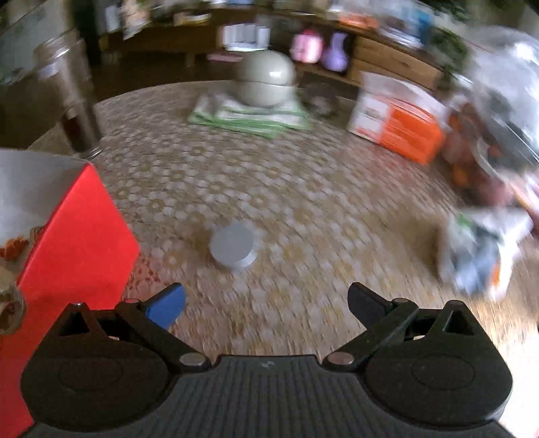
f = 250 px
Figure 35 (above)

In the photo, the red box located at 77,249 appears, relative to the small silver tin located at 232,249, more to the left.
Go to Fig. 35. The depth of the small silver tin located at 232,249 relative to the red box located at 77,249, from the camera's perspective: farther.
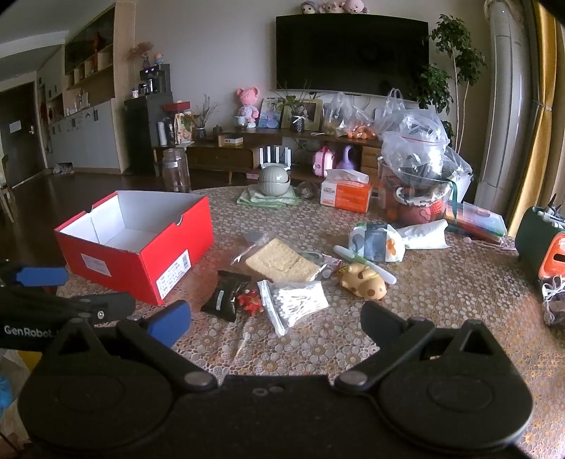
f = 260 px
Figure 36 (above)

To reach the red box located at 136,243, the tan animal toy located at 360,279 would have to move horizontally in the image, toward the left.
